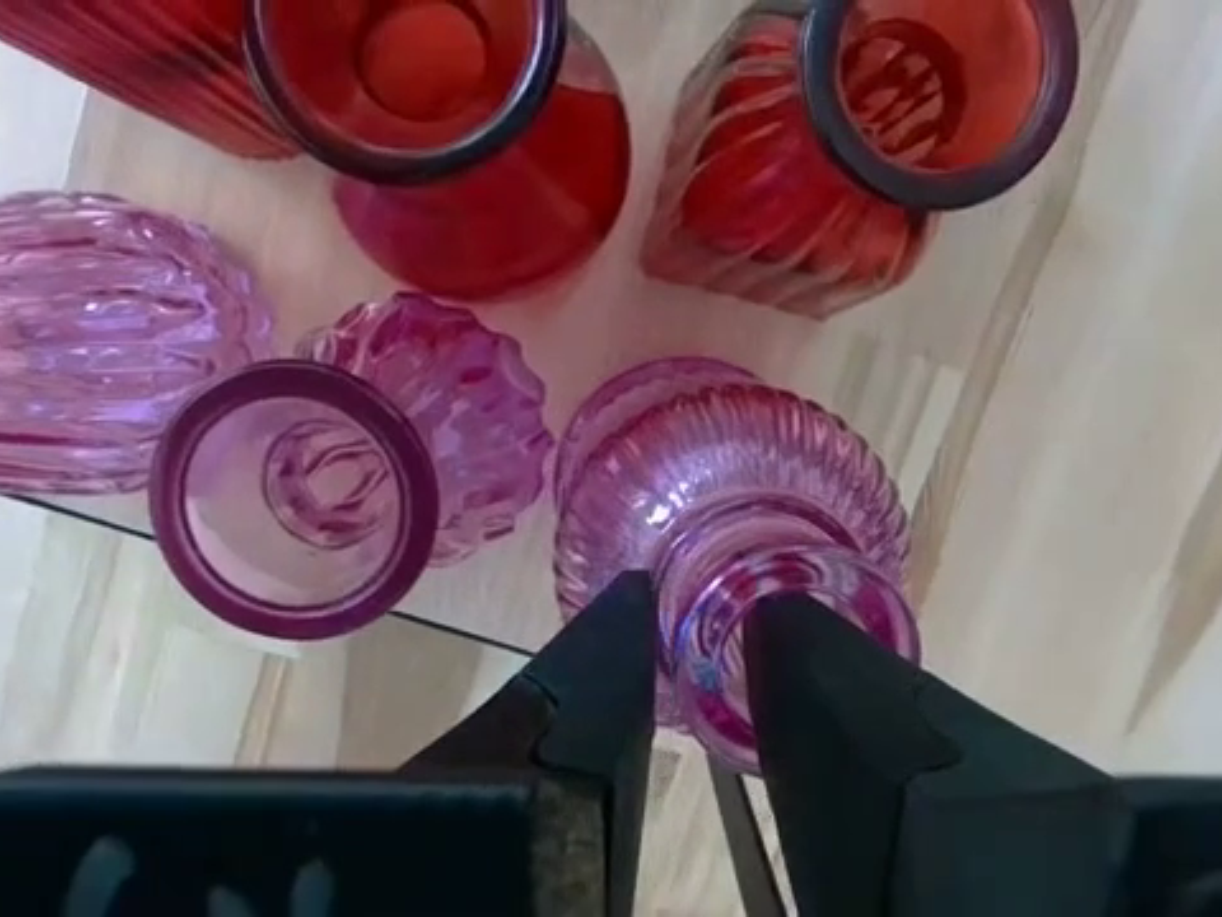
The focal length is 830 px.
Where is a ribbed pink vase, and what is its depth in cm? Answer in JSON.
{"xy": [31, 317], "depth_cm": 14.4}
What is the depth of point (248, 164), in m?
0.205
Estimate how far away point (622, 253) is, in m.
0.220
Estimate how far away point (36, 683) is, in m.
0.268
